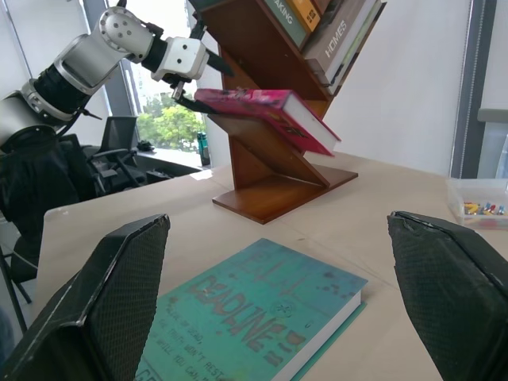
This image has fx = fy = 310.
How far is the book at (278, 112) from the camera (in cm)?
50.2
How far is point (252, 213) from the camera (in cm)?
55.0
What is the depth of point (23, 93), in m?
0.399
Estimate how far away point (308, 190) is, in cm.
61.1
